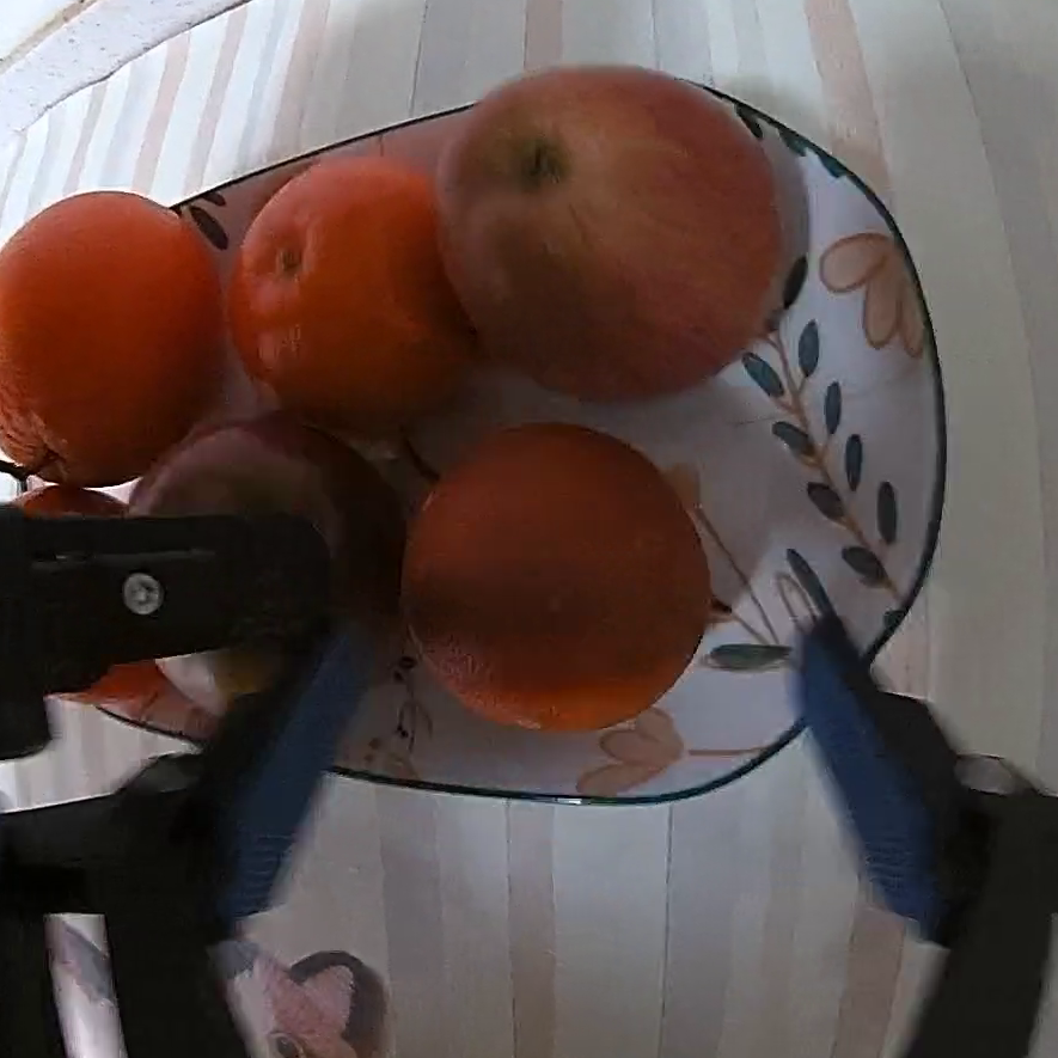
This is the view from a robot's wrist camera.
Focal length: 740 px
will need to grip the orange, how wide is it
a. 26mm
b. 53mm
b
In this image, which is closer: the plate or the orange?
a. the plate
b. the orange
b
